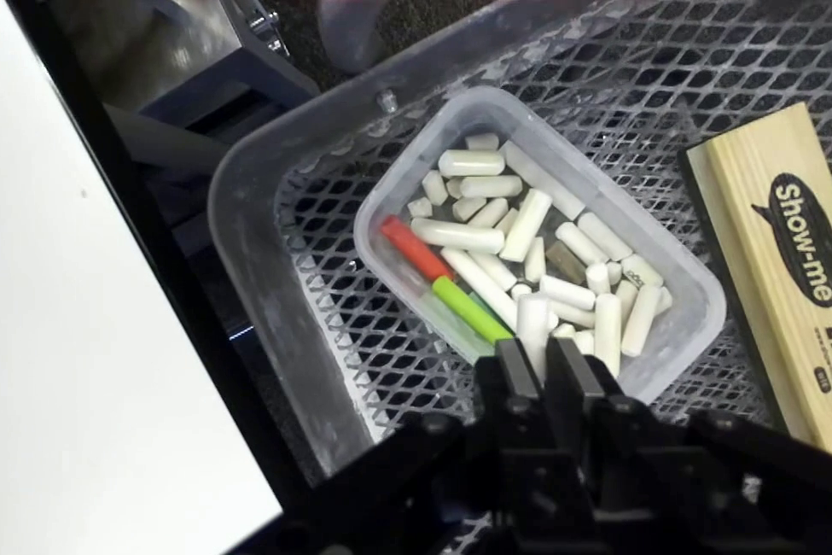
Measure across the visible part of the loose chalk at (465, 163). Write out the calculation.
Real size: about 3.0 cm
Endpoints: (438, 163), (504, 163)
Apparent size = 504 - 438 = 66 px
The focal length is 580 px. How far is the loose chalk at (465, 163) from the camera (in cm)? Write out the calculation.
Depth = focal length * real size / apparent size = 580 * 3.0 / 66 = 26.4 cm
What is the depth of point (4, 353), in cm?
22.8
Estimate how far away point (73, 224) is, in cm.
21.7
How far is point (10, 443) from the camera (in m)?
0.233
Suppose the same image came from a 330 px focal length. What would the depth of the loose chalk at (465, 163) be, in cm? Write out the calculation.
Depth = focal length * real size / apparent size = 330 * 3.0 / 66 = 15.0 cm
